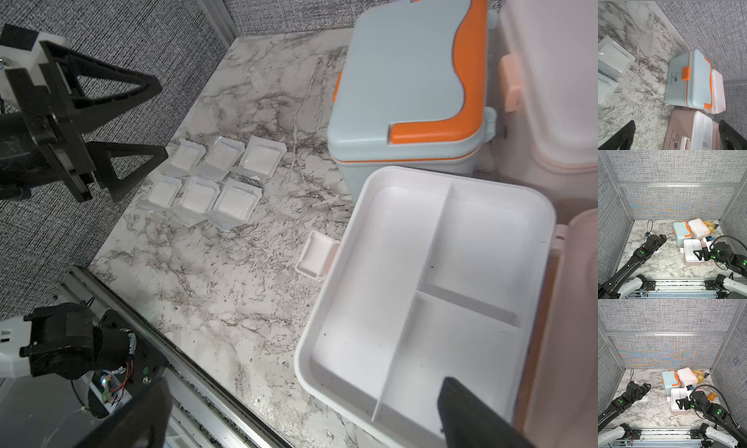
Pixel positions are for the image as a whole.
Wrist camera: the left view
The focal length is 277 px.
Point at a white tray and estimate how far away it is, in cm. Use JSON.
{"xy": [425, 278], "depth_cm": 25.7}
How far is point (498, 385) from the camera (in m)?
0.200
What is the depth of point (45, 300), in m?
0.666
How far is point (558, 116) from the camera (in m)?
0.227
